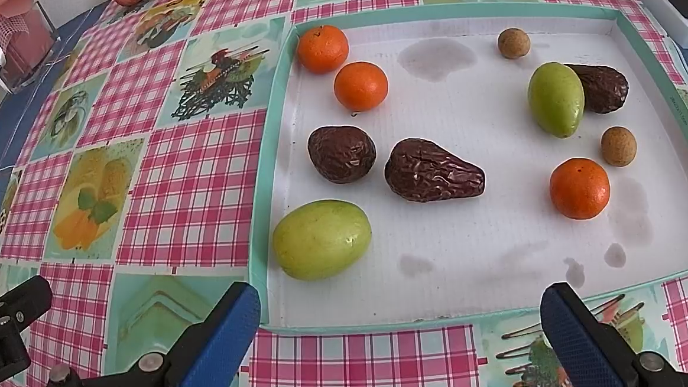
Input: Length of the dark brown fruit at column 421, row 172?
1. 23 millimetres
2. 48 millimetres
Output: 2. 48 millimetres
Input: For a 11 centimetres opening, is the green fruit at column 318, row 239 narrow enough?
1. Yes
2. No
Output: 1. Yes
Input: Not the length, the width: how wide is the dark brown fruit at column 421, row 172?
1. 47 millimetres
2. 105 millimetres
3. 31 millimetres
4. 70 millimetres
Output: 3. 31 millimetres
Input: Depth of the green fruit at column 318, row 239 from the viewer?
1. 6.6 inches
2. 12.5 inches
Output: 1. 6.6 inches
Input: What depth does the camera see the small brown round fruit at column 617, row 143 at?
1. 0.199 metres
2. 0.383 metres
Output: 1. 0.199 metres
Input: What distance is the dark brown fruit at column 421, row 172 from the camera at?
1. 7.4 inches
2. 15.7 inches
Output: 1. 7.4 inches
